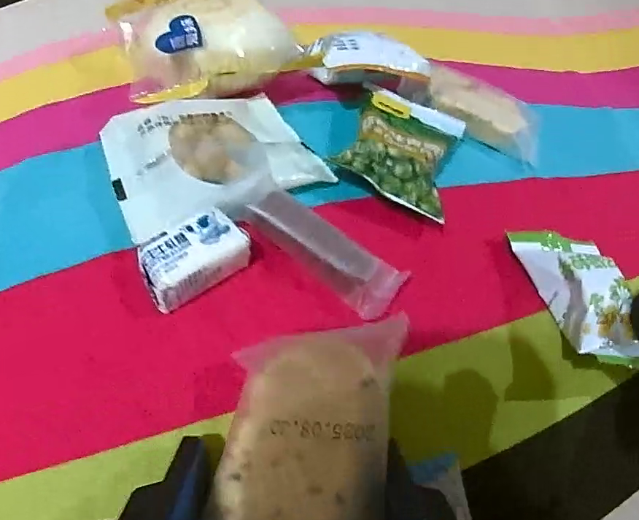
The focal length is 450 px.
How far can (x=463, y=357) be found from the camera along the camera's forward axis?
153 millimetres

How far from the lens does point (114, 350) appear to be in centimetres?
13.0

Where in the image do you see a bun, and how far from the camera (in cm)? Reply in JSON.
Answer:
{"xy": [206, 41], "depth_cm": 17.6}

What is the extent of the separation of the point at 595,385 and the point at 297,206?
0.471ft

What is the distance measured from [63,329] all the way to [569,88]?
0.364 m

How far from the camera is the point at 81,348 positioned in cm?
12.8

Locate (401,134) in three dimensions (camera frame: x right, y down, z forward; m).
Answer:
(0.036, -0.056, 0.189)

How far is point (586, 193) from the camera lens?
8.98 inches

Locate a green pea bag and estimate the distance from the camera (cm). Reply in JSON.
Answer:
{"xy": [395, 150], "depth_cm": 18.0}

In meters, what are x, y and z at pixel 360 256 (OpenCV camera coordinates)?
(0.014, -0.001, 0.154)

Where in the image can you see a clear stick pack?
(322, 245)

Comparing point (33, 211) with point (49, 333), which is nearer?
point (49, 333)

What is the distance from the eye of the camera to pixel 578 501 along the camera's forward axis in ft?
0.430

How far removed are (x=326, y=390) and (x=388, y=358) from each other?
0.075ft

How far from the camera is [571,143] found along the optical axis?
253 millimetres

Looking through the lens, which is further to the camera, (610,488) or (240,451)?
(610,488)

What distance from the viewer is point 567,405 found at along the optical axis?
0.152m

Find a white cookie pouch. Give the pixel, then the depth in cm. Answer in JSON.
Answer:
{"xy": [190, 158], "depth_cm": 16.0}

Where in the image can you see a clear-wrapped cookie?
(300,450)

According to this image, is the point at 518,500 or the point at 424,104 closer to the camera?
the point at 518,500

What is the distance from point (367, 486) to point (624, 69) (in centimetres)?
43.3

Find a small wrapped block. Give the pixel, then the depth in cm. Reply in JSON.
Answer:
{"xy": [194, 261], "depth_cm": 13.8}

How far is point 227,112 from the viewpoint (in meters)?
0.182
